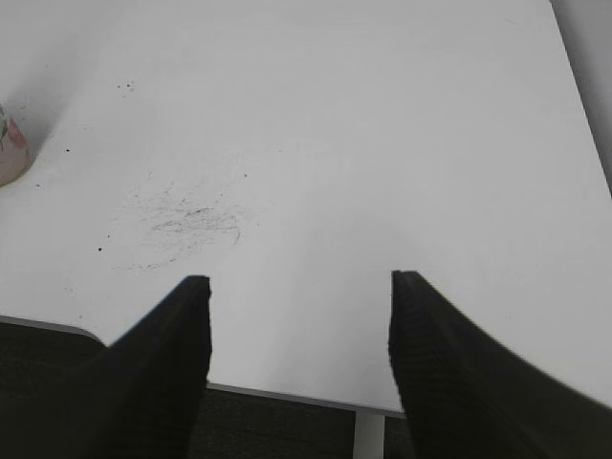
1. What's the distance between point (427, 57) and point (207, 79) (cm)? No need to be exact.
Approx. 26 centimeters
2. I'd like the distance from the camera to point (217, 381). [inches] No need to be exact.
Approx. 13 inches
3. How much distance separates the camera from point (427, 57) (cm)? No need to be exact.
Approx. 55 centimeters
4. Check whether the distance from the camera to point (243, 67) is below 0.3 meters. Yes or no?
No
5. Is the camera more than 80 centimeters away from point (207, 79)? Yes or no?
No
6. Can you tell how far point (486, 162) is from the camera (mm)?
Approx. 467 millimeters
